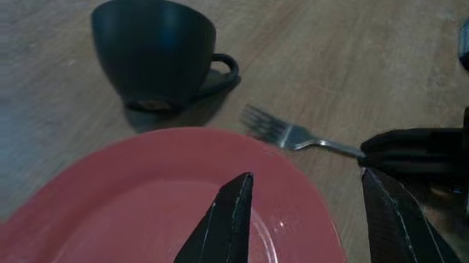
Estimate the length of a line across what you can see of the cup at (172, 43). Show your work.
Real size ≈ 8.4 cm
Edge pixels: (105, 72), (213, 26)
Size in the image = √((213 − 105)² + (72 − 26)²) = 117 px
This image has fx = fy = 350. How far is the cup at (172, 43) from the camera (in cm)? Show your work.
Distance = focal length × real size / size in the image = 350 × 8.4 / 117 = 25.1 cm
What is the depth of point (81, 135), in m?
0.265
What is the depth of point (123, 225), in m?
0.215
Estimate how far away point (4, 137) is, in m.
0.265
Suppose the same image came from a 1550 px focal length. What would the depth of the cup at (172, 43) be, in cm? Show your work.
Distance = focal length × real size / size in the image = 1550 × 8.4 / 117 = 111.3 cm
